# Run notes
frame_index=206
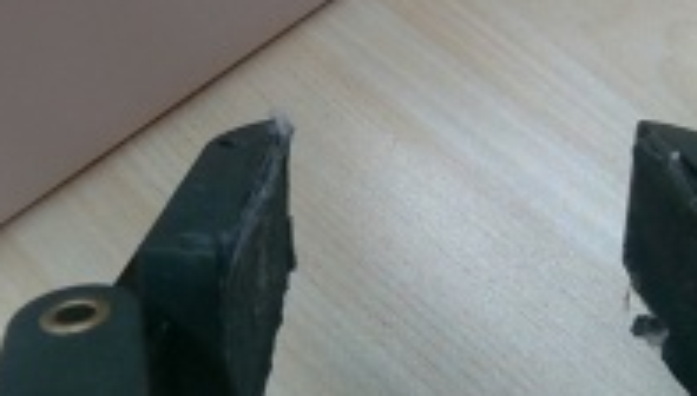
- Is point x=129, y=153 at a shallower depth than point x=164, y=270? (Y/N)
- N
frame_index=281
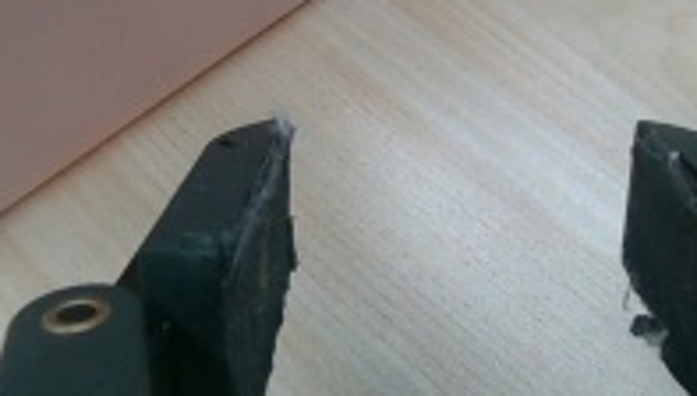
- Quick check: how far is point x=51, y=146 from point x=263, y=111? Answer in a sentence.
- Point x=263, y=111 lies at a distance from point x=51, y=146 of about 1.8 in.
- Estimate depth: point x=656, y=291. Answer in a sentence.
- The depth of point x=656, y=291 is 3.7 in.
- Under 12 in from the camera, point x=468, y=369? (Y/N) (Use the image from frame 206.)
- Y
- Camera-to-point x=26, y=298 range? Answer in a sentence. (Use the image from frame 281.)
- Along the camera's viewing axis, point x=26, y=298 is 6.1 in out.
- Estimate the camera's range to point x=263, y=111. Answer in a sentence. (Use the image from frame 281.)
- Relative to the camera, point x=263, y=111 sits at a depth of 6.9 in.
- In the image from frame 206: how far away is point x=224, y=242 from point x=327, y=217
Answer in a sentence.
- The real-world distance between point x=327, y=217 and point x=224, y=242 is approximately 3.7 in.
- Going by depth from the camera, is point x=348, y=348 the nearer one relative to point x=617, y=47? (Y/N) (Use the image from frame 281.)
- Y
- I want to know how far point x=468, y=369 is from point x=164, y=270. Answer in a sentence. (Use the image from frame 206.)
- From point x=468, y=369 to point x=164, y=270 it is 3.6 in.
